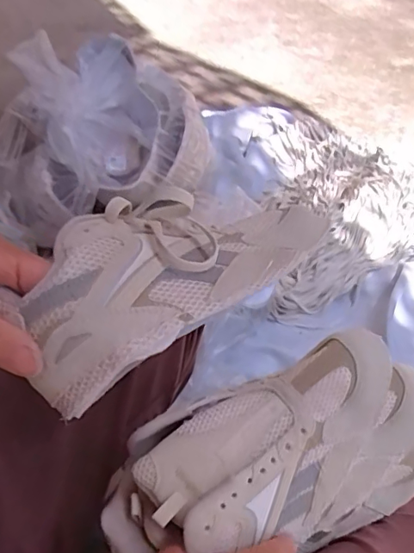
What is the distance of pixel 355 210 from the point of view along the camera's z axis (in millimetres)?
1097

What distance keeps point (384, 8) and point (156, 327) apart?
2.406 metres

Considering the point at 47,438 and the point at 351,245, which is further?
the point at 351,245

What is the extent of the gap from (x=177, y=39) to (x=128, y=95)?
1.344m

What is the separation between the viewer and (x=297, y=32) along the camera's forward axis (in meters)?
2.041

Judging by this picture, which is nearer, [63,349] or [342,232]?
[63,349]

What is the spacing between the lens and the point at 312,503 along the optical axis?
35.0cm

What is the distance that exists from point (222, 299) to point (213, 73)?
1634mm

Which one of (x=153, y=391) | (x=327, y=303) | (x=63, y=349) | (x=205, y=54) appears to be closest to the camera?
(x=63, y=349)

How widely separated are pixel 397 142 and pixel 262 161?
407 mm

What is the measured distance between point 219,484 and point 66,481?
15.0 centimetres

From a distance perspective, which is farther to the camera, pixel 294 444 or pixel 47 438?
pixel 47 438

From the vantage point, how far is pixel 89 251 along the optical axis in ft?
0.982

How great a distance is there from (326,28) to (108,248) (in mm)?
2206

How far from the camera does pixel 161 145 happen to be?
87.5 cm

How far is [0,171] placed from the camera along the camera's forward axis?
870 millimetres

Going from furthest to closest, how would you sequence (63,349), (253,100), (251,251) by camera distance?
1. (253,100)
2. (251,251)
3. (63,349)

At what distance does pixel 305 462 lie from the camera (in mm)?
343

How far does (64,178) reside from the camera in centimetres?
81.3

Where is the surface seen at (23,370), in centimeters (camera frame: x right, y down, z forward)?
(-9.4, 5.0, 28.0)

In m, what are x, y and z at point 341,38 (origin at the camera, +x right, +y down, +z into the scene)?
(0.537, -0.932, 2.075)

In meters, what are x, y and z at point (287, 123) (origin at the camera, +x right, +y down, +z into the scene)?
(0.220, -0.407, 1.412)

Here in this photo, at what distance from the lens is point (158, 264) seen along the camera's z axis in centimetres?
30.4
